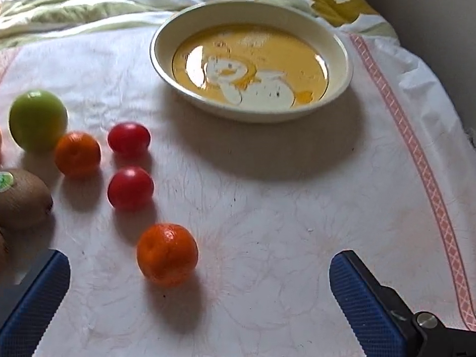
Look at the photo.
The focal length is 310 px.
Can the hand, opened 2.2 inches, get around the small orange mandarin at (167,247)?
yes
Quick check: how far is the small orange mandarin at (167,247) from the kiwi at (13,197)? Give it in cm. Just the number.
11.7
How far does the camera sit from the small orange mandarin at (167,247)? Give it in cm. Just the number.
17.0
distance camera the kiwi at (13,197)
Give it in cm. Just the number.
19.0
